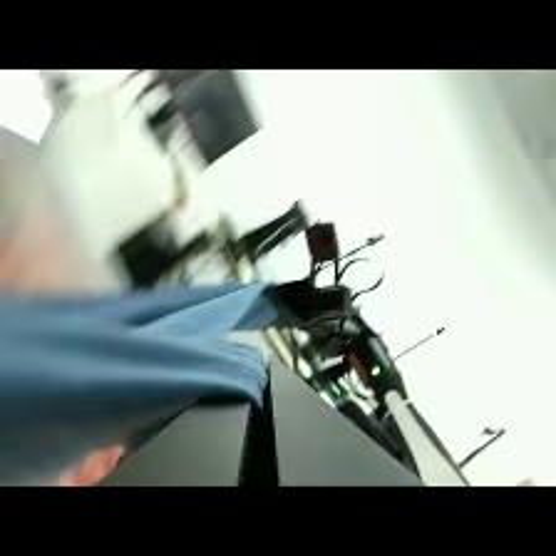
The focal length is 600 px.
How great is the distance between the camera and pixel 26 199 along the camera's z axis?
3.556ft

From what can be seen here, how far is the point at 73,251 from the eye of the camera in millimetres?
1166

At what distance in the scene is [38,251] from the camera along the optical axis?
1017mm

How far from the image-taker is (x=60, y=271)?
1069mm

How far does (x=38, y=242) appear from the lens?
1039 mm

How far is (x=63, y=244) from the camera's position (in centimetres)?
113.9
